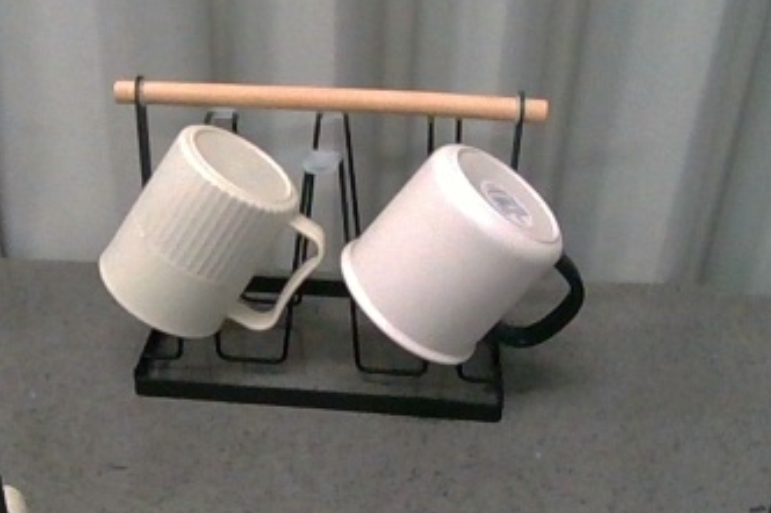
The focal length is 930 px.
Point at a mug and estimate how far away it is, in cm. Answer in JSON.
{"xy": [465, 240], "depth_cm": 46.5}
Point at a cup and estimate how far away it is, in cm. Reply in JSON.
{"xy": [217, 205], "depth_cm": 48.3}
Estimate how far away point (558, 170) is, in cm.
69.9
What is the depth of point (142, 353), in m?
0.58
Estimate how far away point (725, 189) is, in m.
0.69
